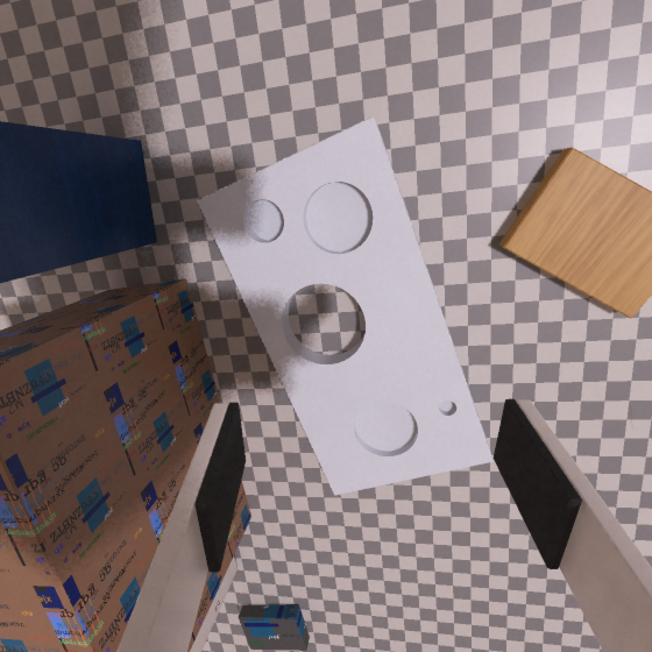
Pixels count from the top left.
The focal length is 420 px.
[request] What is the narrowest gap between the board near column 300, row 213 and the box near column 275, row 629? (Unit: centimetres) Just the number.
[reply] 14
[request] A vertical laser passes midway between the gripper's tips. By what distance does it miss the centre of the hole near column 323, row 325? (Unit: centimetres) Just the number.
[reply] 5
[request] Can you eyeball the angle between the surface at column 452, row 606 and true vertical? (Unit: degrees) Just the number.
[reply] 90
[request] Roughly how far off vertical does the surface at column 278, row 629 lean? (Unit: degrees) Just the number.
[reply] 90
